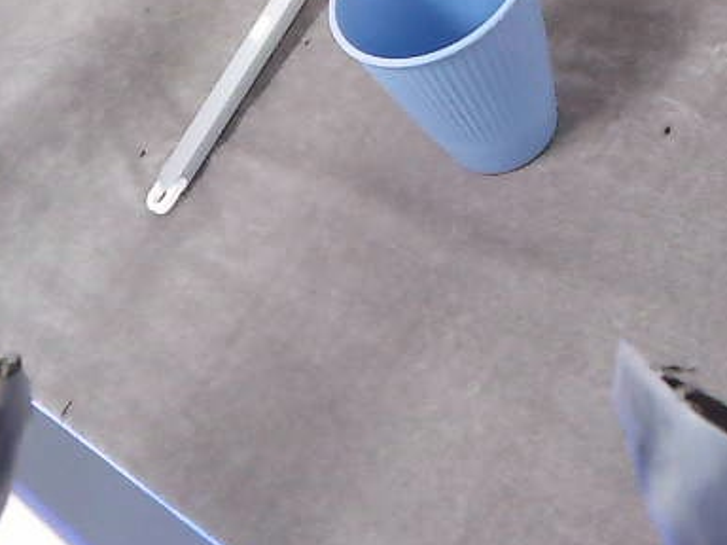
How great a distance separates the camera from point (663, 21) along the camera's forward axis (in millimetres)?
401

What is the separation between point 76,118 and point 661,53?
1.188ft

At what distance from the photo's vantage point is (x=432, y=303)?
0.392 m

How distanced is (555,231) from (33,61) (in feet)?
1.347

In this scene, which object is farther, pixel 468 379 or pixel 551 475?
pixel 468 379

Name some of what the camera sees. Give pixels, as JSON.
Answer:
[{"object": "cup", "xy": [449, 29]}]

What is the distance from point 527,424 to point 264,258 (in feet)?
0.534

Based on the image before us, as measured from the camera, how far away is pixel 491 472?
35.2 cm

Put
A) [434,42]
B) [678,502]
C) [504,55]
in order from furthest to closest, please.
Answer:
1. [434,42]
2. [504,55]
3. [678,502]

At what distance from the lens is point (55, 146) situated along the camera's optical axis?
548 millimetres

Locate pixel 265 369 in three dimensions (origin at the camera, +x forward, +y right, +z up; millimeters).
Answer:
(414, -47, -47)

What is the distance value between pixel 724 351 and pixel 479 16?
0.578ft

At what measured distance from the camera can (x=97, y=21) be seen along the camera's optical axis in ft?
1.922

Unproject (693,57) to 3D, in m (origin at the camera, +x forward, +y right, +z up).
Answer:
(0.387, 0.149, 0.097)

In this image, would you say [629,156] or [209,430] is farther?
[209,430]

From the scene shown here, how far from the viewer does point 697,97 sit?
1.243 ft

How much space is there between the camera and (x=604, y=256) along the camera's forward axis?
1.207 feet

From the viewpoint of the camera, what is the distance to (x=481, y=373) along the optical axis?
14.54 inches
